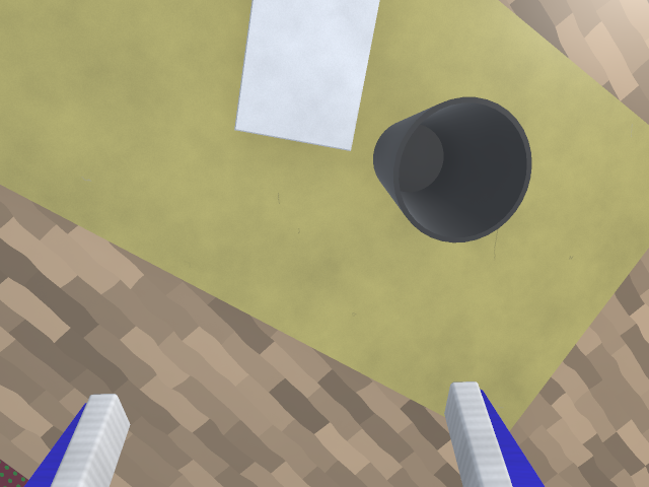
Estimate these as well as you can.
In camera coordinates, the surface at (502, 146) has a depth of 29 cm.
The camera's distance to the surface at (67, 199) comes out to 33 cm.
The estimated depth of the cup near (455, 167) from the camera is 34 cm.
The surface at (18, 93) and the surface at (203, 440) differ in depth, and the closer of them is the surface at (18, 93).
